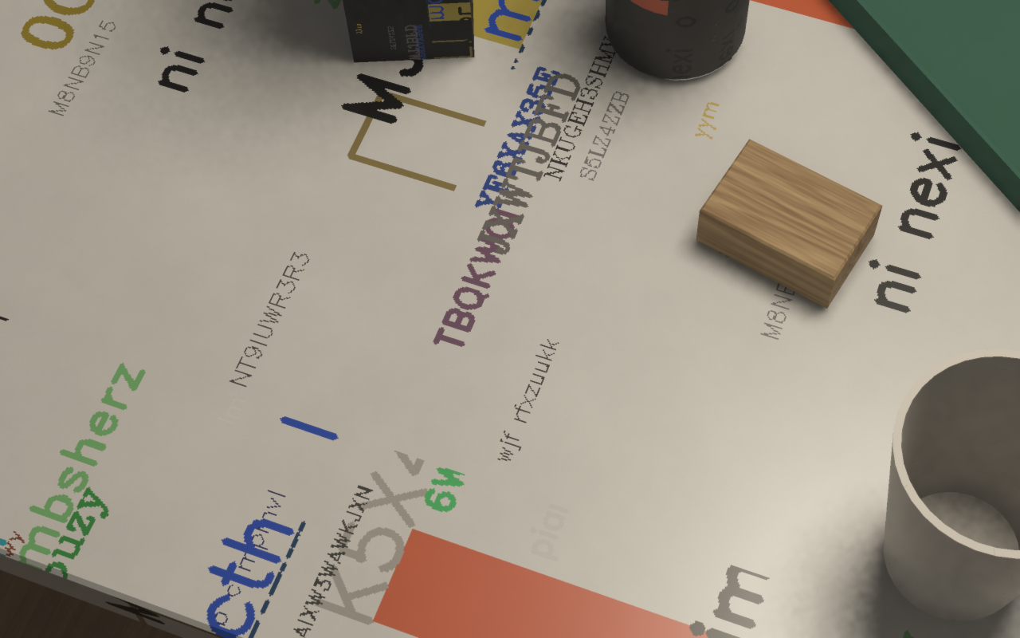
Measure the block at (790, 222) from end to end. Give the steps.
True size ≈ 6.8 cm
Edge pixels: (717, 185), (858, 258)
Apparent size = √((858 − 717)² + (258 − 185)²) = 159 px
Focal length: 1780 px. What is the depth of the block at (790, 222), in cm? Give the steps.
Depth = focal length × true size / apparent size = 1780 × 6.8 / 159 = 76.1 cm
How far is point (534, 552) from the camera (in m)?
0.724
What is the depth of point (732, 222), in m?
0.764
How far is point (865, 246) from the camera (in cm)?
78.3
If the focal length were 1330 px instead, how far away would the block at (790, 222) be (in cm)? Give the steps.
Depth = focal length × true size / apparent size = 1330 × 6.8 / 159 = 56.9 cm
